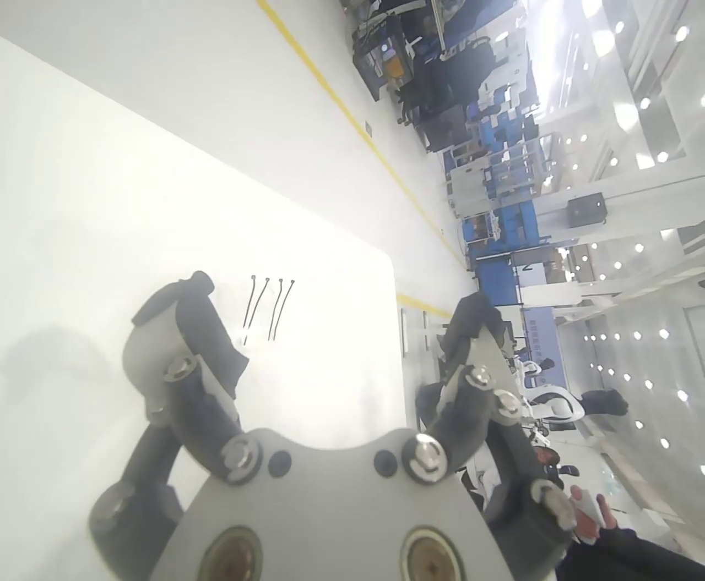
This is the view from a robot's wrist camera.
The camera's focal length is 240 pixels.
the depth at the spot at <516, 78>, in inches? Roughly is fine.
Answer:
Approx. 133 inches
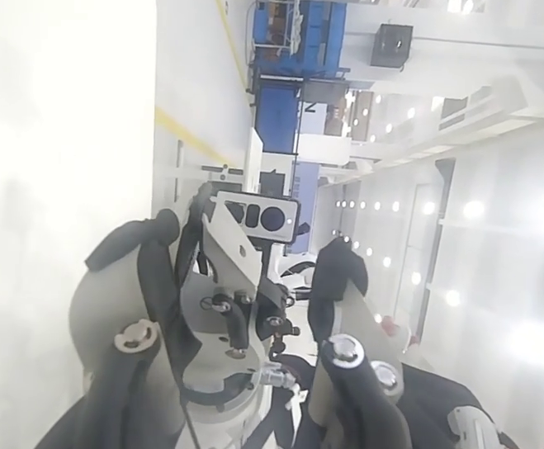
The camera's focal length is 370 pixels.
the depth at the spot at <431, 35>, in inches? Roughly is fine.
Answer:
Approx. 214 inches
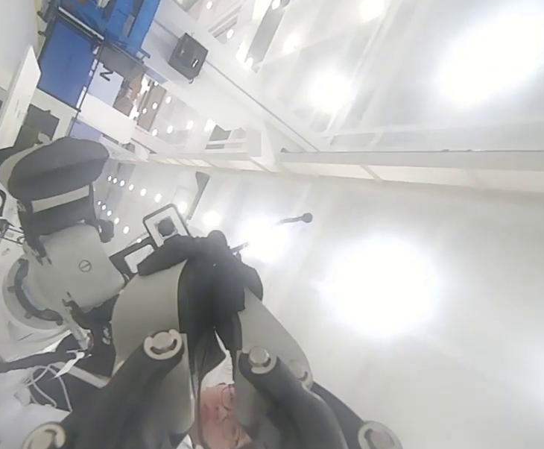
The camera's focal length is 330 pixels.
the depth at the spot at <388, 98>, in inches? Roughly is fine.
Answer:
Approx. 229 inches
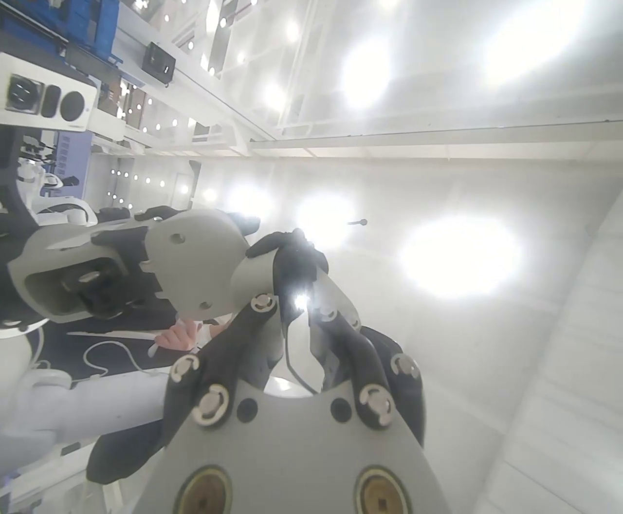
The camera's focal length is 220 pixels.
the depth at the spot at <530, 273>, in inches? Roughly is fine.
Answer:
Approx. 142 inches
